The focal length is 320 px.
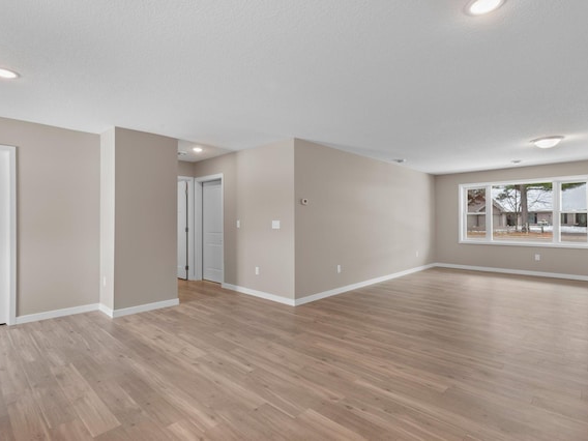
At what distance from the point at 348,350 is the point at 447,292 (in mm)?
3323

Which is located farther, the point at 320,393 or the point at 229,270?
the point at 229,270

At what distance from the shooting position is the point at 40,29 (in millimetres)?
2037

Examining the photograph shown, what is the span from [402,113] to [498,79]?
1.05m

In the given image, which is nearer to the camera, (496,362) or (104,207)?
(496,362)

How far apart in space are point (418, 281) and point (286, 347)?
4430 mm

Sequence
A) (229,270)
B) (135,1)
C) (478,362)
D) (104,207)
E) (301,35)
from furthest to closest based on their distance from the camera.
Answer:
(229,270), (104,207), (478,362), (301,35), (135,1)

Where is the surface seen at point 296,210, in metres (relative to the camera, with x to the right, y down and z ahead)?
(0.03, -0.15, 4.82)

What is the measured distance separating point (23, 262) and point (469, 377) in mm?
4986

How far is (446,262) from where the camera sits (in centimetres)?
871

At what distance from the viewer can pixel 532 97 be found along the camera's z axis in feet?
10.7

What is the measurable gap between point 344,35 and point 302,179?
9.38 feet

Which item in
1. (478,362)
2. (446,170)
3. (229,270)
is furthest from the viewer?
(446,170)

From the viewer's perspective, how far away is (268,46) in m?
2.26

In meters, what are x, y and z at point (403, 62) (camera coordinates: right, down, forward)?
(0.85, -1.23, 2.52)

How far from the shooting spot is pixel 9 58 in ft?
7.82

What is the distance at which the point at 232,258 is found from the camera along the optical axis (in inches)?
228

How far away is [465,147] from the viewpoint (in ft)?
18.0

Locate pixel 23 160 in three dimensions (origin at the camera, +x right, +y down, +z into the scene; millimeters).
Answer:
(-3348, -735, 3922)

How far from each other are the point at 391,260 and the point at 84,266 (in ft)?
18.7

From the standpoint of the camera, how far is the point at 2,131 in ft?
12.4

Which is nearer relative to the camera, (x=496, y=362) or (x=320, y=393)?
(x=320, y=393)

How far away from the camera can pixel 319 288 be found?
5.21 metres
